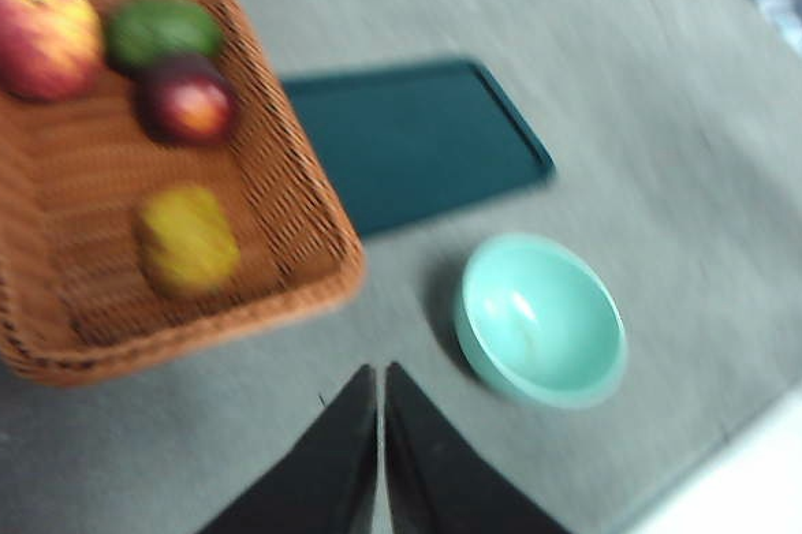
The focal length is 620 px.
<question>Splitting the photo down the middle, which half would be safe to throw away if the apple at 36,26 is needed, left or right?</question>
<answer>Right.</answer>
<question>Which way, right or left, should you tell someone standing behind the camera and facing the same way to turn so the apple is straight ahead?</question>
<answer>Left.</answer>
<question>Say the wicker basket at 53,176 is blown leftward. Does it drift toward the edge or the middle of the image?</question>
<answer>The edge.</answer>
